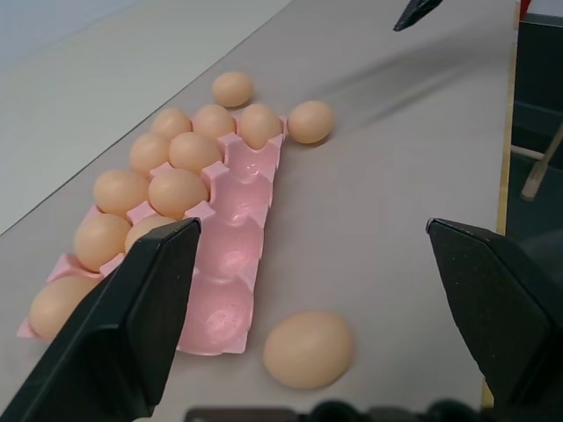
Q1. Is pixel (302, 179) nearer than 17 cm to the camera or not?
A1. nope

Q2. Where along the depth axis is pixel (504, 352), counting from the camera? Roughly is fine.
A2. around 7 cm

Q3. Does pixel (100, 204) lie farther from the camera than pixel (449, 276)?
A3. yep

Q4. What's the 3D distance pixel (69, 277) to pixel (100, 204)? Roughly is fine.
A4. around 7 cm

Q5. Guess how far pixel (169, 348) is from the lens. Roughly is fine.
A5. around 8 cm

Q6. What's the camera's distance to pixel (69, 277)? Roughly is fine.
A6. around 21 cm

Q7. Please tell me the depth of pixel (93, 207) as seen from the camera. Roughly is fine.
A7. around 26 cm

Q8. What's the as-the-crow-flies distance from pixel (93, 207) to pixel (169, 348)? Roughly is fine.
A8. around 22 cm

